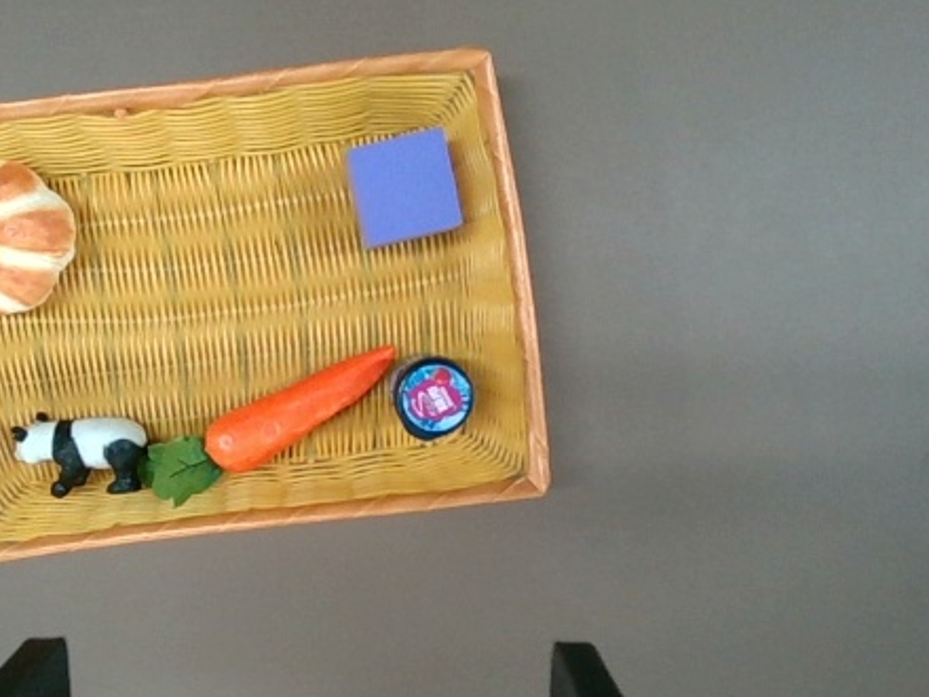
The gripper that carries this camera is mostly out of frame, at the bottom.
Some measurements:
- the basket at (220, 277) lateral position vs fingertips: left: 8.8 centimeters
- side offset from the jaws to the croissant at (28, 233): left: 20.0 centimeters
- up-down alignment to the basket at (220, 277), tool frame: up: 9.8 centimeters
